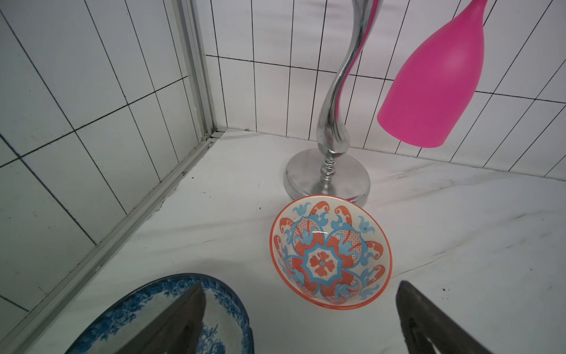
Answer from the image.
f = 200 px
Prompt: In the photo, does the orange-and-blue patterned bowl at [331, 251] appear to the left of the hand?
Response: no

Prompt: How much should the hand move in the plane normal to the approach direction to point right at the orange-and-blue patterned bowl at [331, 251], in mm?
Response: right by 47 mm, then down by 94 mm

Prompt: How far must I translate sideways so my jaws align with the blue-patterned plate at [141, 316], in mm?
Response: left by 115 mm

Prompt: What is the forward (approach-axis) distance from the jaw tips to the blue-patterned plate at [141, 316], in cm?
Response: 2.8 cm

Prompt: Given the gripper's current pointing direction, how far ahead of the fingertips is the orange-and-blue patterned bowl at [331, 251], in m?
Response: 0.115 m

